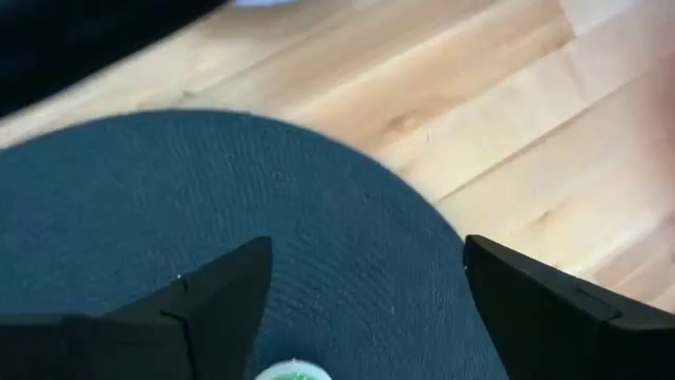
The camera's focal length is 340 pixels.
1. Distance of pixel (465, 346) from the lens (mm)?
209 millimeters
2. Which sits closer to the camera, pixel (302, 97) or pixel (608, 131), in this frame?
Pixel (302, 97)
3. Pixel (302, 97) to pixel (460, 319), how far (mm)?
164 millimeters
4. If I'm looking through this camera, how far away is pixel (57, 78) (mm)?
178 millimeters
5. Where along the depth axis is pixel (441, 340), counting from the camera (mm)?
207 millimeters
6. depth of pixel (253, 174)
[mm]
190 millimeters
7. Please tell me the depth of pixel (460, 319) as seen from the camera. [mm]
209 millimeters
8. how far pixel (441, 340) from pixel (608, 131)
[mm]
179 millimeters
